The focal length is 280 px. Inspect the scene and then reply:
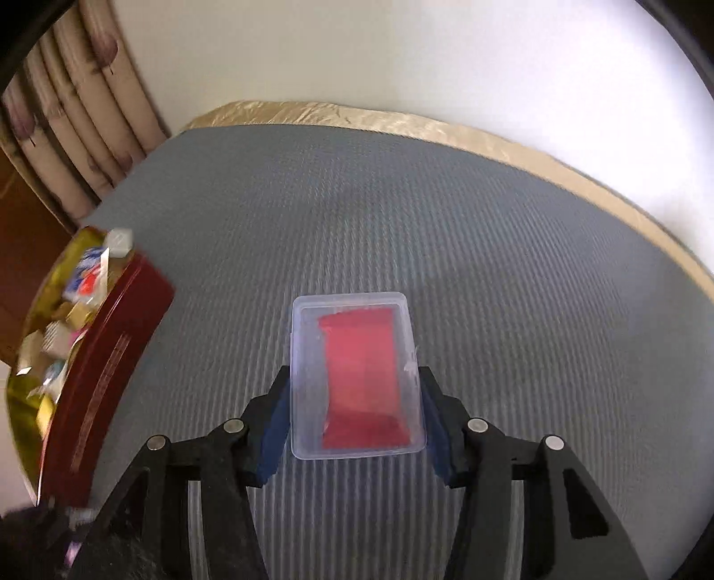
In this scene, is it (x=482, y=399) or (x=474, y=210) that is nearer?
(x=482, y=399)

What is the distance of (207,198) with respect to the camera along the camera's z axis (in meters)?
0.252

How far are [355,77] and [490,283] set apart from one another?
34.2cm

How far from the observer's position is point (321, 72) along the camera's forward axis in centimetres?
29.6

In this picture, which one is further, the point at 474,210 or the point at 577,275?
the point at 474,210

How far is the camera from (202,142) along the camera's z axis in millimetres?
354

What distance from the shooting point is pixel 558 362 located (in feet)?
0.431

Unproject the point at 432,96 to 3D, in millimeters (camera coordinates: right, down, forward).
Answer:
(98, -269, 269)

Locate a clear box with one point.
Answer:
[355,372]

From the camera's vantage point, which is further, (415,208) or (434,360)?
(415,208)

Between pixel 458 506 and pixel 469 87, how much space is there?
1.304 ft

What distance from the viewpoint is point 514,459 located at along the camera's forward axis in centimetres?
6.1

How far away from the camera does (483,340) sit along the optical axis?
146mm

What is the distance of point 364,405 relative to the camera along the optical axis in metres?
0.103

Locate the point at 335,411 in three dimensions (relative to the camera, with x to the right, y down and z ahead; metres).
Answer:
(-0.008, 0.042, 0.101)

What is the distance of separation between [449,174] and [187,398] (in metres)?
0.277

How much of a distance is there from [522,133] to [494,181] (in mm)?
134

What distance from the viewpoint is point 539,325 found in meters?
0.145
